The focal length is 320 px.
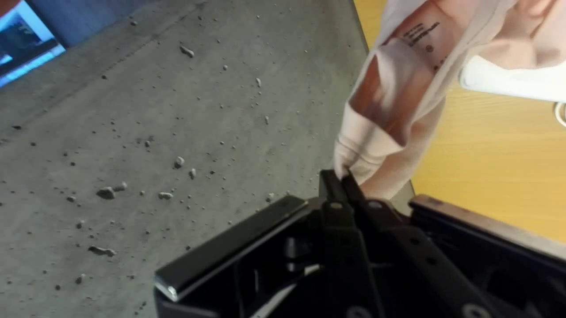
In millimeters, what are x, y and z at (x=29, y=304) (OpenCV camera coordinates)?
(-154, 89, 198)

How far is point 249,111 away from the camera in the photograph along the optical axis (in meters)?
0.363

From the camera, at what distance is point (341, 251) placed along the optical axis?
93 millimetres

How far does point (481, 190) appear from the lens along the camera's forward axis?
2.389ft

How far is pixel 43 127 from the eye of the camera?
0.687 ft

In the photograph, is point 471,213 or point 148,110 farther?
point 148,110

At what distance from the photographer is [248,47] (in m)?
0.368

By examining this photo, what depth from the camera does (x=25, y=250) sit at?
19.8 centimetres

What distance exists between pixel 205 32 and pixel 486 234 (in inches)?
11.64

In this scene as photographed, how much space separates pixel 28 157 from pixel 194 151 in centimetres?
12.6

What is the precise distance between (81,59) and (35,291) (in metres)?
0.155

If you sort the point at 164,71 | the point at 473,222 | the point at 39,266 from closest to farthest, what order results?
the point at 473,222 → the point at 39,266 → the point at 164,71

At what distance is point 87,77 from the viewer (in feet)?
0.761

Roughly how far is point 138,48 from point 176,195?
0.126 metres

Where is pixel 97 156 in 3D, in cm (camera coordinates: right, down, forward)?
(-13.3, -0.2, 23.4)

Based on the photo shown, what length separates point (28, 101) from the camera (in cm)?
20.4

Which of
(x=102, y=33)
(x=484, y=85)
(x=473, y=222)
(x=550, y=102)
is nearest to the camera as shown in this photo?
(x=473, y=222)

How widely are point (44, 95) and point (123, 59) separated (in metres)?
0.063

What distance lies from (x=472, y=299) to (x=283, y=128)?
1.144 feet

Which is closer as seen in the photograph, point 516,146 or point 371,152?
point 371,152

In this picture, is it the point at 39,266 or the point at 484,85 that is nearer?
the point at 39,266

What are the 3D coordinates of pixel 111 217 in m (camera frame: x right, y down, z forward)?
(-0.126, 0.044, 0.240)

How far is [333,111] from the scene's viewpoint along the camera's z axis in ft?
1.687
